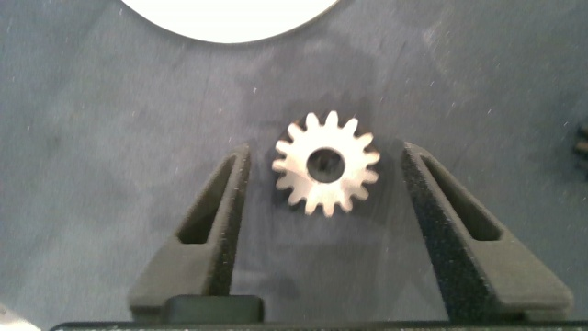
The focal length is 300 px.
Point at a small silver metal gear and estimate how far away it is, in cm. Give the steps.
Location: (329, 139)
Endpoints: (320, 204), (333, 110)
Span in the image = √((333 - 320)² + (204 - 110)²) = 95 px
Actual span ≈ 3.9 cm
Distance = focal length · actual span / span in the image = 300 · 3.9 / 95 = 12.3 cm
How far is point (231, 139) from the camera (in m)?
0.14
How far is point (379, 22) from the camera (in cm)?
12.5
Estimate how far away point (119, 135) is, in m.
0.15
